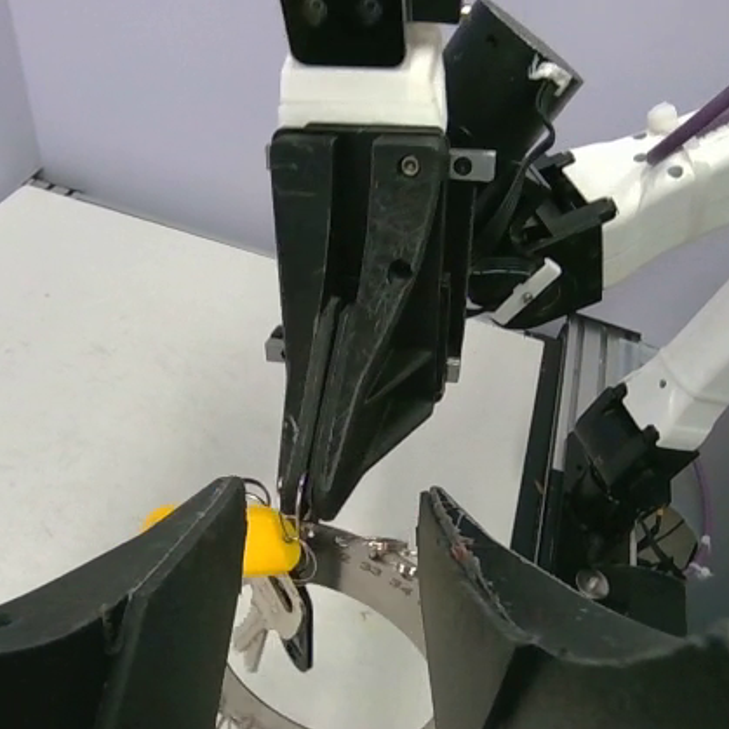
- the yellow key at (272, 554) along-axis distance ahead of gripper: 13 millimetres
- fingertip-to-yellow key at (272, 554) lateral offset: Left: 18 millimetres
